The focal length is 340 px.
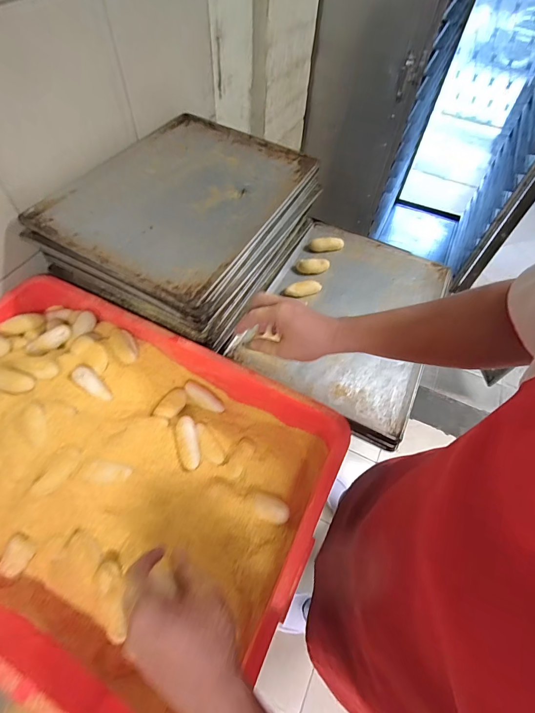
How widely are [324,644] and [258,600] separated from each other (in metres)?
0.24

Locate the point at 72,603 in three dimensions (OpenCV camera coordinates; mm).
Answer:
(-246, 311, 428)

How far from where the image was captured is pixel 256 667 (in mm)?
326

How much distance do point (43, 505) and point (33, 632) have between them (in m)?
0.15

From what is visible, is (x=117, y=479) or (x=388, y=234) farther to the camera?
(x=388, y=234)

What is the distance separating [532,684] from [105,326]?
631 mm

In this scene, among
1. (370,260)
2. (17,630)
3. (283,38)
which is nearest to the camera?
(17,630)

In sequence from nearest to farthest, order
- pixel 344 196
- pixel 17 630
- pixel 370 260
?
pixel 17 630, pixel 370 260, pixel 344 196

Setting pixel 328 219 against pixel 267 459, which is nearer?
pixel 267 459

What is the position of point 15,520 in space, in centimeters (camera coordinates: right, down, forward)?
(-33.1, 21.5, 44.7)

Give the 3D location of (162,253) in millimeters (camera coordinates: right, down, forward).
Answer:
(-169, -167, 550)

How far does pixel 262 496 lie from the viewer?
1.558ft

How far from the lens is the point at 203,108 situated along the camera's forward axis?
0.87m

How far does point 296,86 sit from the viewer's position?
4.124ft

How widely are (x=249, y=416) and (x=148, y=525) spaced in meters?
0.22

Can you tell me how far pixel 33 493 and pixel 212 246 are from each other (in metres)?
0.44

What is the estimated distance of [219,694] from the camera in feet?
0.85

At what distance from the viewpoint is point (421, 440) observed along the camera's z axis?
57.21 inches

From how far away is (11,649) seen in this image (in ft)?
1.18

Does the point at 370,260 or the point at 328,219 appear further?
the point at 328,219

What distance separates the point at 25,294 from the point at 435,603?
70.1 centimetres

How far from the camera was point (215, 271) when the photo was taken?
0.53 m

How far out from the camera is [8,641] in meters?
0.37
